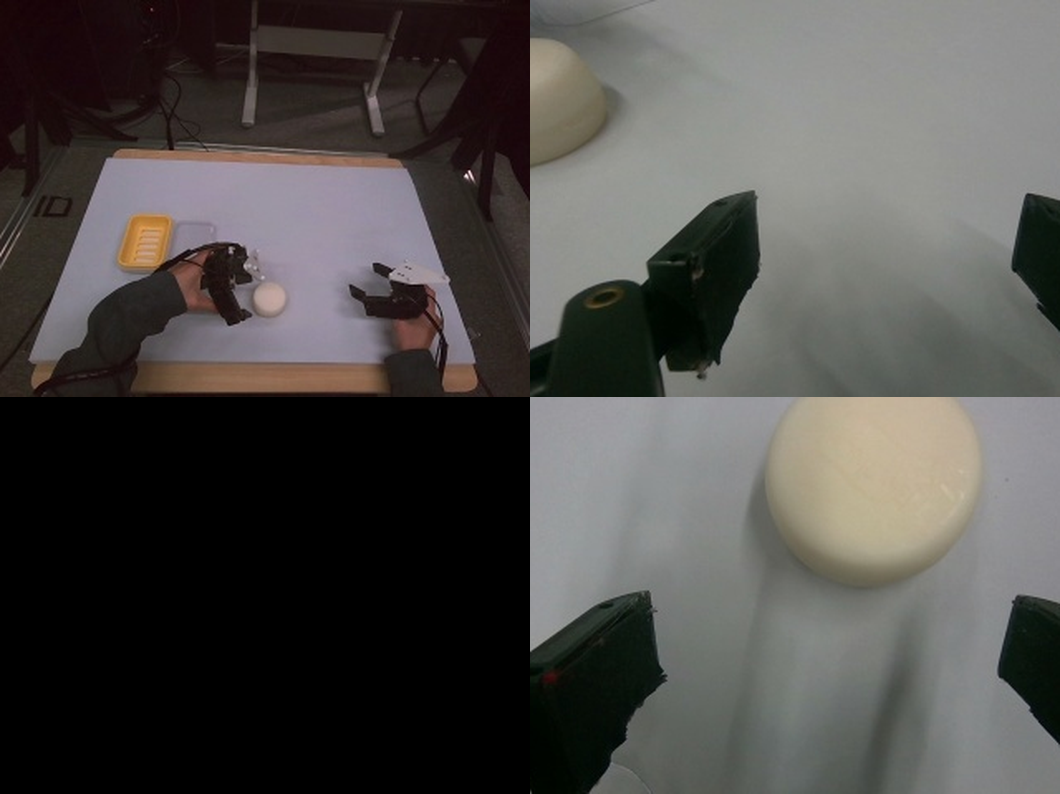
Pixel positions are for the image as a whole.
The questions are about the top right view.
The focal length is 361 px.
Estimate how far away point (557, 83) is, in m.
0.164
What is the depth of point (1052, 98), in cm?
22.7
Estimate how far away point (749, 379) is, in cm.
12.0
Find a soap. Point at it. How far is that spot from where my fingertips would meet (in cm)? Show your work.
Where the fingertips would meet: pixel (878, 225), depth ≈ 11.2 cm
Soap: pixel (542, 100), depth ≈ 16.1 cm
Ahead = object depth - fingertip depth = 16.1 - 11.2 = 4.9 cm
Right of the fingertips ≈ -14.8 cm
Down from the fingertips ≈ -5.3 cm
Total distance = √(ahead² + right² + down²) = √(4.9² + (-14.8)² + (-5.3)²) = 16.5 cm
